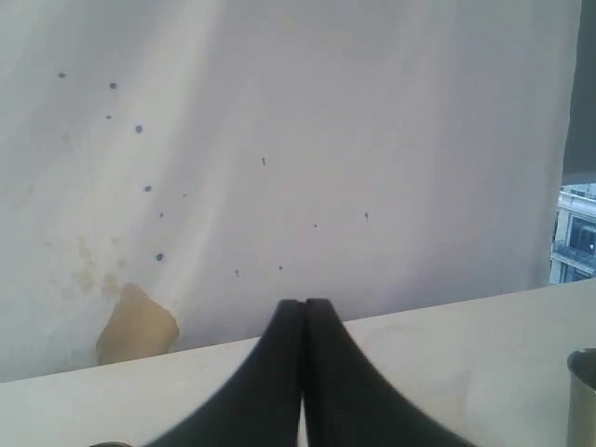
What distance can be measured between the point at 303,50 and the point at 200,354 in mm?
476

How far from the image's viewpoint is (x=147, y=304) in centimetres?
68.5

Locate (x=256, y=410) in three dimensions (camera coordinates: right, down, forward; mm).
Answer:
(-6, 31, 69)

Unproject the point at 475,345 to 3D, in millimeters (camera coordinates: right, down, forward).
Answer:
(276, 219, 715)

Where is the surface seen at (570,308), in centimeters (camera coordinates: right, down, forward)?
(49.7, 19.1, 84.1)

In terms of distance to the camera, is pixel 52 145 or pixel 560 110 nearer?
pixel 52 145

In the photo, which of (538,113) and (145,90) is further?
(538,113)

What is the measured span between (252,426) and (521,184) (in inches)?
36.91

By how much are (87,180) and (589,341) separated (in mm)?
783

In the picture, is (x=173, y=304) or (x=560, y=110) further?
(x=560, y=110)

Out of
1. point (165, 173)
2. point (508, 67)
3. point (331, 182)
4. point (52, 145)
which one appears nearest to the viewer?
point (52, 145)

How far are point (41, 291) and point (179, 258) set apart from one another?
0.184m

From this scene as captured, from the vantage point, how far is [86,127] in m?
0.602

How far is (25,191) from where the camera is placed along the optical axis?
594mm

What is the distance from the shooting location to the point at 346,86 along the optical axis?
71.7 centimetres

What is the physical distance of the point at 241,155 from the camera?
0.683 m

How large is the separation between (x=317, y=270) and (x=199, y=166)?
26.6 cm

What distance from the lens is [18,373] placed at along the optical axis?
0.644 meters

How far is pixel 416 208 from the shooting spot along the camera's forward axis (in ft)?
2.678

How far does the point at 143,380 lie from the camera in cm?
62.3

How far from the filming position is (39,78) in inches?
22.54

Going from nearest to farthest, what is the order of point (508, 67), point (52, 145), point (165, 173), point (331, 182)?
point (52, 145) → point (165, 173) → point (331, 182) → point (508, 67)

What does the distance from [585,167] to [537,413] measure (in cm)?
59.1
